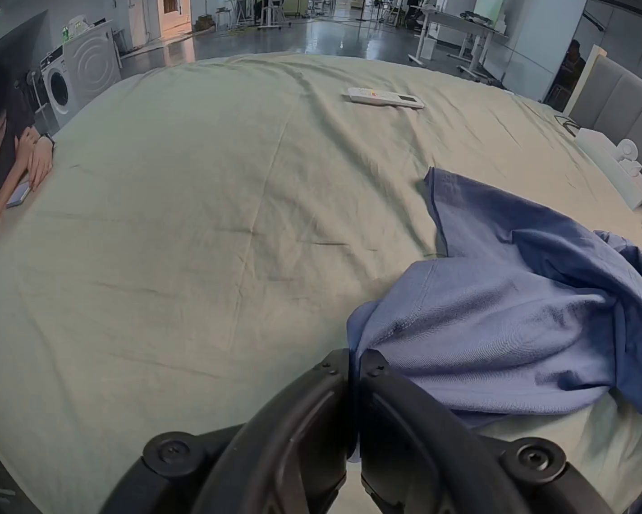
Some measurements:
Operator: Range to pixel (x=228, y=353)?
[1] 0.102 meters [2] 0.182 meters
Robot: [2] 0.182 meters
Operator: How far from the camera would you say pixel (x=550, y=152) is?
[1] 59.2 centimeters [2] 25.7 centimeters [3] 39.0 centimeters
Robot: [3] 39.0 centimeters
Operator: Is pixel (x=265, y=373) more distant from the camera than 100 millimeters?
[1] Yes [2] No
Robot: [1] Yes
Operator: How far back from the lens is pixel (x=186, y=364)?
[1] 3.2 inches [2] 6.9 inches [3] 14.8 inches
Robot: [2] 6.9 inches
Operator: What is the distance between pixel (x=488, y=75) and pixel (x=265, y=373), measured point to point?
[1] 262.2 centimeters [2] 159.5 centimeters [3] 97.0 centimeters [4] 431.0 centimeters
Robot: [4] 431.0 centimeters
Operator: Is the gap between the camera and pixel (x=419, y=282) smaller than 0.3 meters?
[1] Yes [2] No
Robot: [1] Yes
